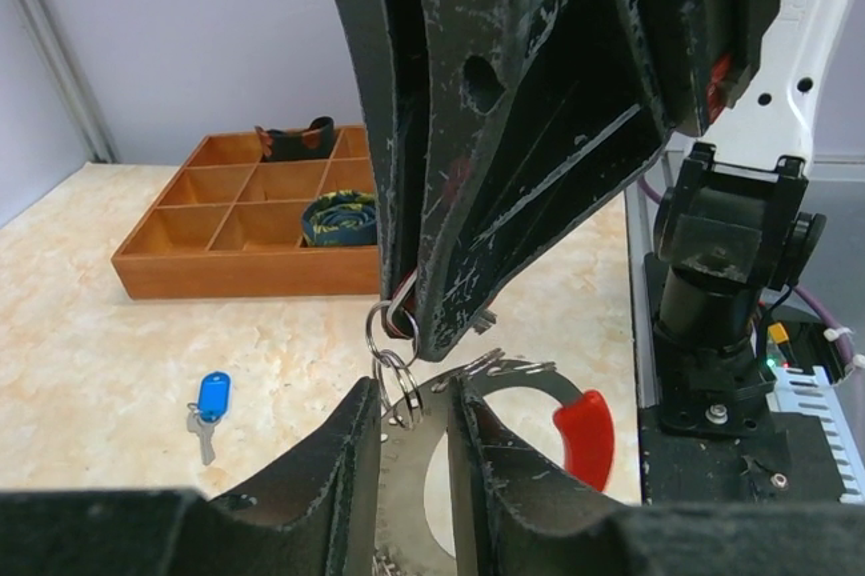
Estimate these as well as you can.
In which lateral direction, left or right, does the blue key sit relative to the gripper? Left
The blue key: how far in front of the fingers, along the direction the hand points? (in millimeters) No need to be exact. 170 mm
